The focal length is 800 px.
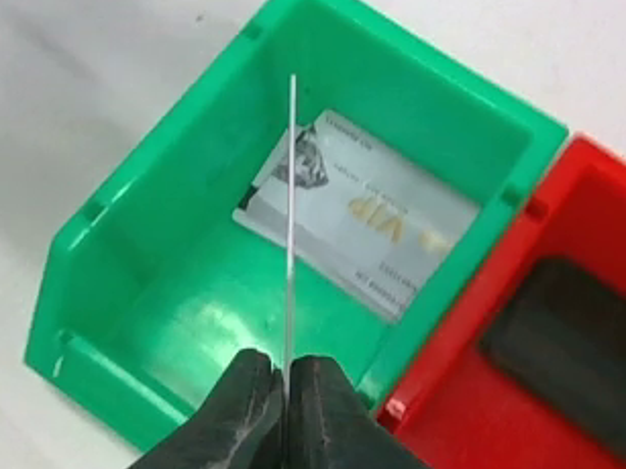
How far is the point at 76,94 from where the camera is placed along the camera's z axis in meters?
0.369

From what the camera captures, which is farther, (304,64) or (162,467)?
(304,64)

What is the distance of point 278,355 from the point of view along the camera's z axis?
322mm

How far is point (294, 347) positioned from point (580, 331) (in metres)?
0.114

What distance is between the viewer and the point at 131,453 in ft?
1.037

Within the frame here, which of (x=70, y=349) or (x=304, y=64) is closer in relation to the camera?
(x=70, y=349)

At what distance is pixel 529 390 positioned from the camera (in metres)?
0.320

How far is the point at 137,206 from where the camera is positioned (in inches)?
11.16

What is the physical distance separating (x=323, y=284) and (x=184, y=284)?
0.057 metres

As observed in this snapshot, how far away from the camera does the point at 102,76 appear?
0.373m

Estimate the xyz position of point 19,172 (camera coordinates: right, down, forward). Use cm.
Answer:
(-13.0, -2.7, 35.5)

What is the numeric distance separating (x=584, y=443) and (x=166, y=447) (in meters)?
0.259

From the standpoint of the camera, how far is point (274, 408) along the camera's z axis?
4.43 inches

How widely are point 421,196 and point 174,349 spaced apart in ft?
0.396

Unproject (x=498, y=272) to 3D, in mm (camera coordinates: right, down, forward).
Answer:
(60, 12, 259)

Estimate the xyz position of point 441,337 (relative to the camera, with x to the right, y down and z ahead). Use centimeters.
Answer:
(4.0, 3.2, 25.0)

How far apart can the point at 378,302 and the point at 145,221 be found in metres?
0.099

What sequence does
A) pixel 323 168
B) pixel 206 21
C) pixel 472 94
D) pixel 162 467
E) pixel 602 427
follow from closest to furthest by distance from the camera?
pixel 162 467, pixel 472 94, pixel 602 427, pixel 323 168, pixel 206 21

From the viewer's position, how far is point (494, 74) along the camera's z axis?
1.244 ft

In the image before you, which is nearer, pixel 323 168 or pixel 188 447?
pixel 188 447

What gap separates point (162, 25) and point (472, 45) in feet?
0.481

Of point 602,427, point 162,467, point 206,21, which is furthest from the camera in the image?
point 206,21

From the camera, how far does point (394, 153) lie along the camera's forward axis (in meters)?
0.347
